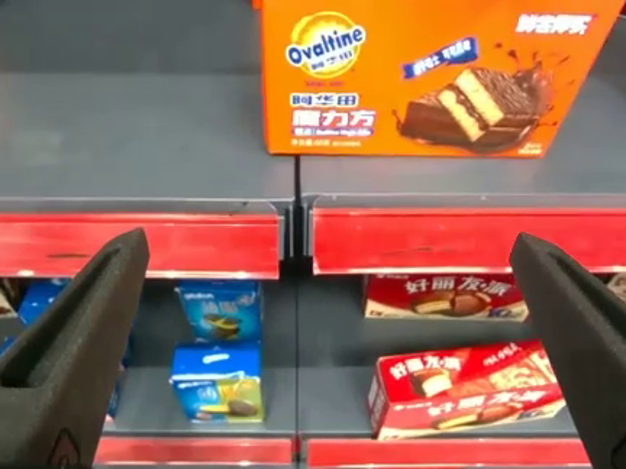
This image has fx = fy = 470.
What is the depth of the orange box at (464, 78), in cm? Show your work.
Actual size ≈ 17.7 cm
Edges: (264, 78), (584, 78)
Apparent size = 584 - 264 = 320 px
Depth = focal length * actual size / apparent size = 470 * 17.7 / 320 = 26.0 cm
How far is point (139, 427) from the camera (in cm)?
55.3
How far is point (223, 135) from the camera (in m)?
0.319
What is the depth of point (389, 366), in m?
0.563
